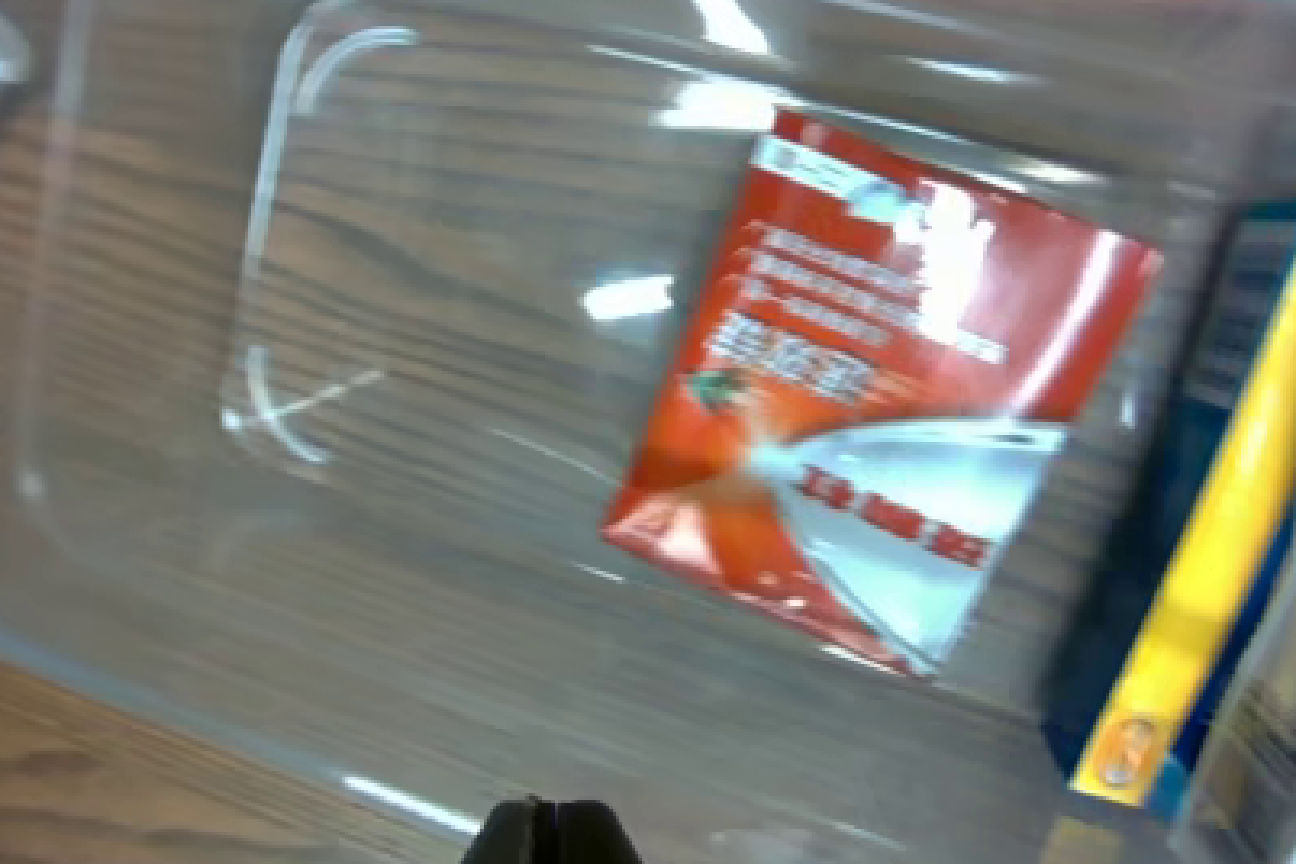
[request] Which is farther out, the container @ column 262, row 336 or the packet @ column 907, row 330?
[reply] the container
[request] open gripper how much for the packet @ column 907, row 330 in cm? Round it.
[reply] 7 centimeters
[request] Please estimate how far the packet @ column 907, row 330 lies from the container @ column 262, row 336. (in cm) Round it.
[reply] 15 centimeters
